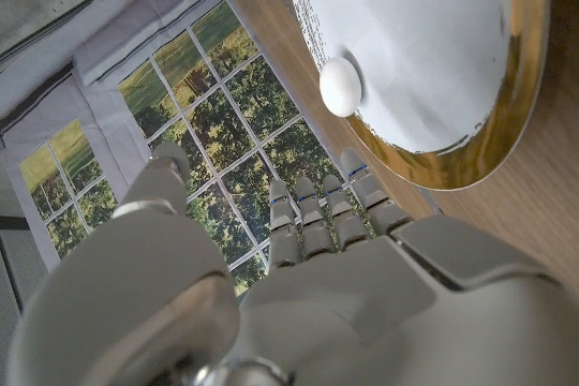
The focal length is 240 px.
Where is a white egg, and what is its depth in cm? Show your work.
Pixel: (339, 78)
Opposite edges: (320, 86), (360, 86)
Span in the image = 360 - 320 = 40 px
True span ≈ 4.3 cm
Depth = focal length × true span / span in the image = 240 × 4.3 / 40 = 25.8 cm
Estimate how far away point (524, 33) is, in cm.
9.8
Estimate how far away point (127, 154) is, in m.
0.67
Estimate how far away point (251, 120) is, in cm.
61.8
